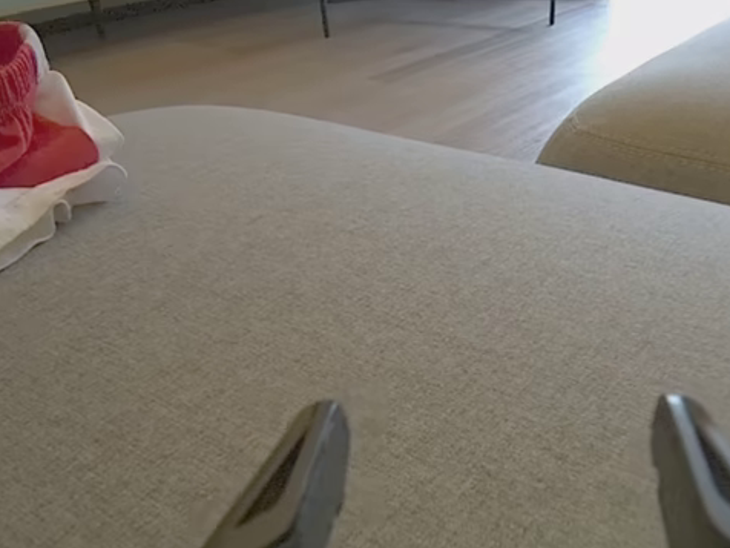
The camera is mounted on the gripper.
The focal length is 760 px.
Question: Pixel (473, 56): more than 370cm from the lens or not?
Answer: no

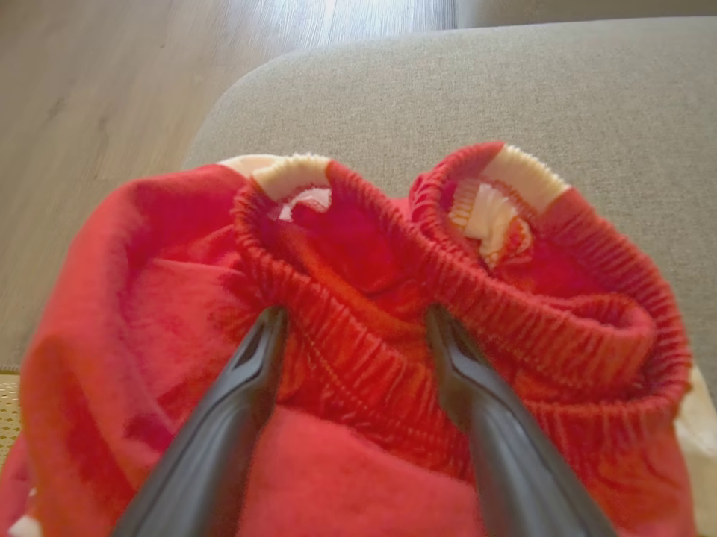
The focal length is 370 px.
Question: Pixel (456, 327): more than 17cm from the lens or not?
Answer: no

